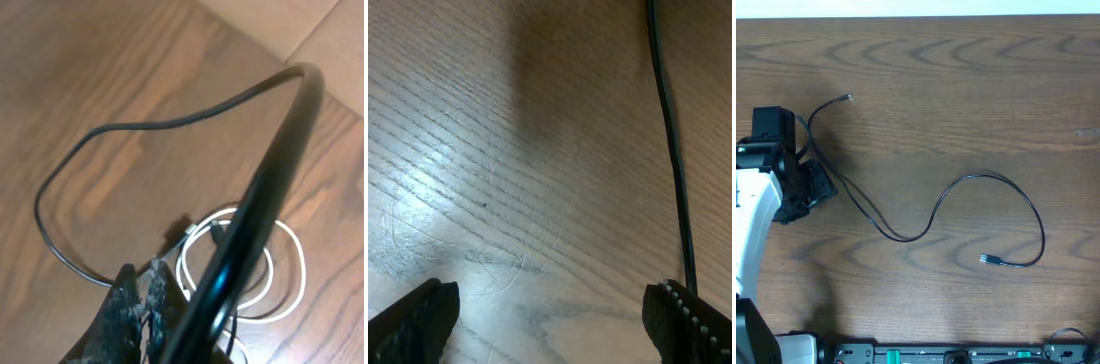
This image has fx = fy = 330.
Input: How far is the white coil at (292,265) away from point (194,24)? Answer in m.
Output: 0.283
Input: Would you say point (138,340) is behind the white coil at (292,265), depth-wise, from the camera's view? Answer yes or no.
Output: No.
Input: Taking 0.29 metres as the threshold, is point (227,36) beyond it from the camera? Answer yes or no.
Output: Yes.
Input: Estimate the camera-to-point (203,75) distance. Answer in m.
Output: 0.369
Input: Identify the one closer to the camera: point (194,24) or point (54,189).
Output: point (54,189)
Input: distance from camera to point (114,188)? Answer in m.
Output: 0.336
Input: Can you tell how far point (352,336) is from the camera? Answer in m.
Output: 0.347
